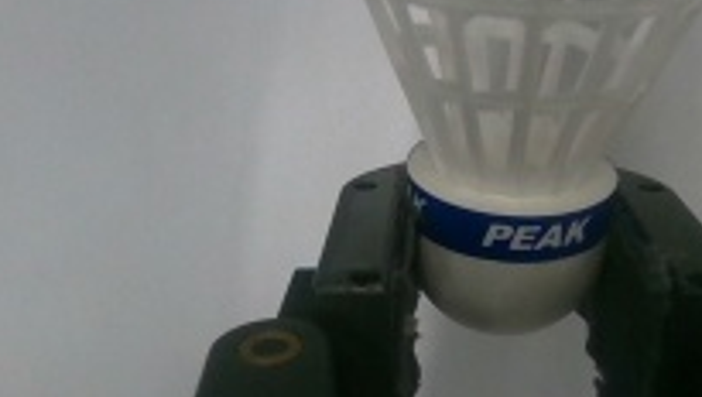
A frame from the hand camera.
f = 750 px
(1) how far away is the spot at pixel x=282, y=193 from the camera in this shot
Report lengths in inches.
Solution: 7.8
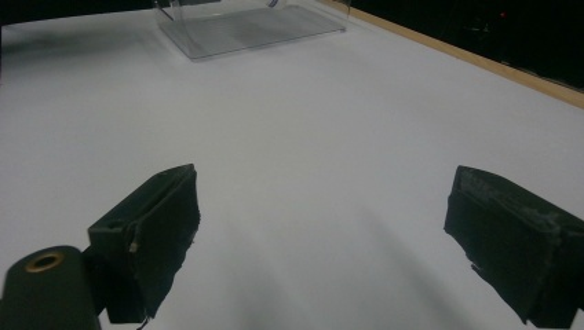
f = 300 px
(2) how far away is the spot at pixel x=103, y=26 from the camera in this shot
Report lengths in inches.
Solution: 17.4
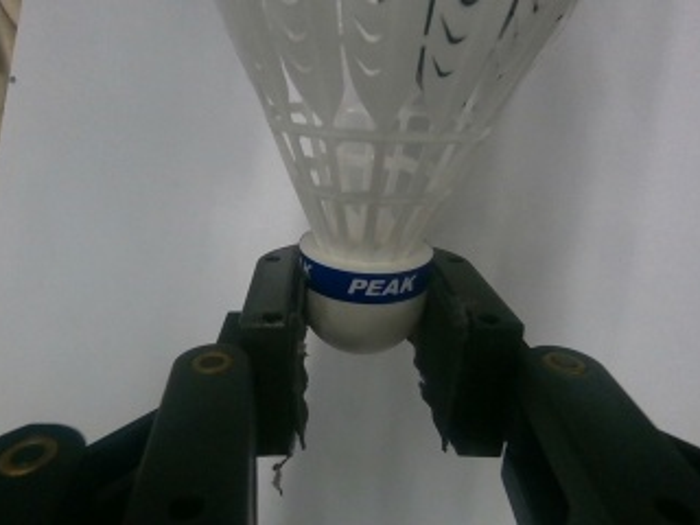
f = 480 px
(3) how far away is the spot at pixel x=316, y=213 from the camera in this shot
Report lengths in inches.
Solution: 2.7
